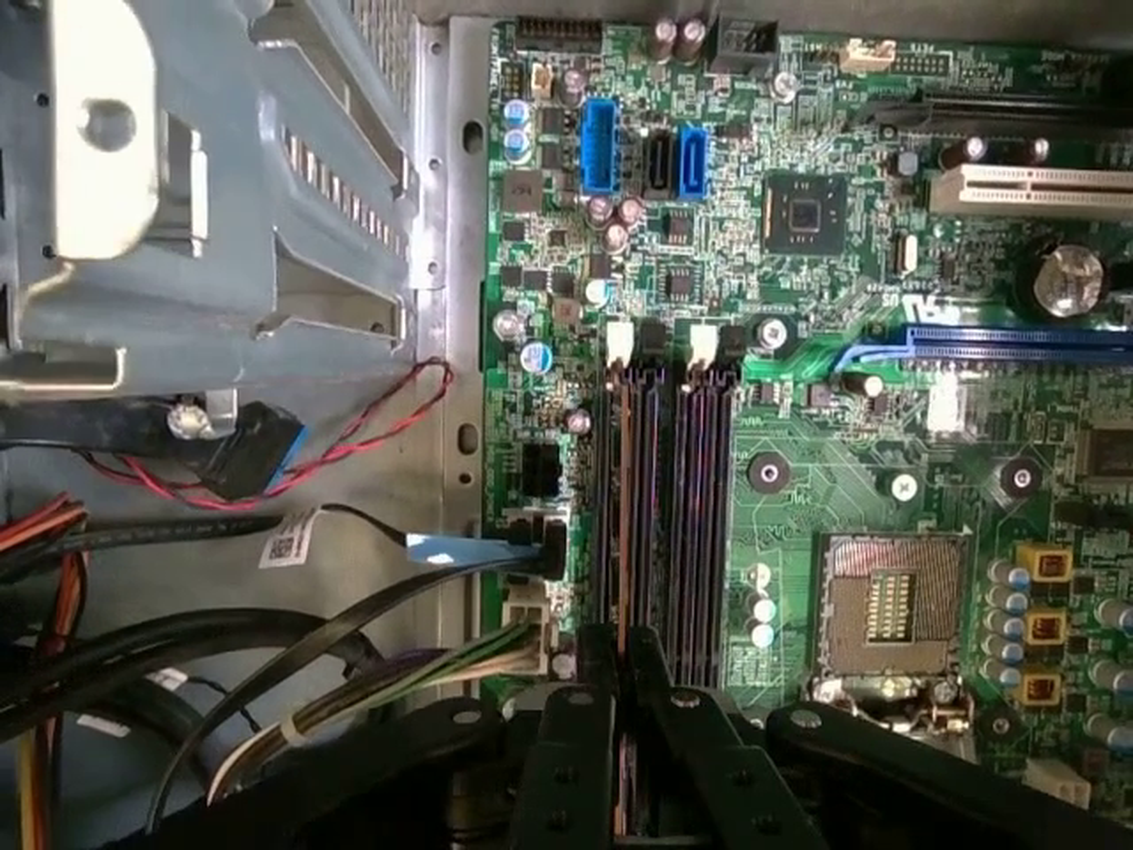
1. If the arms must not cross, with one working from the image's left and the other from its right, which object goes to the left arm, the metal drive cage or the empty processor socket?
The metal drive cage.
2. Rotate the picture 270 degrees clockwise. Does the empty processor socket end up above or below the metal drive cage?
Above.
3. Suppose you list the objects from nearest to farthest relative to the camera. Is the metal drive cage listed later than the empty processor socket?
No.
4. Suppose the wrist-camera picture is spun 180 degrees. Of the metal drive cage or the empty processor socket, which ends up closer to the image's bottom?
The metal drive cage.
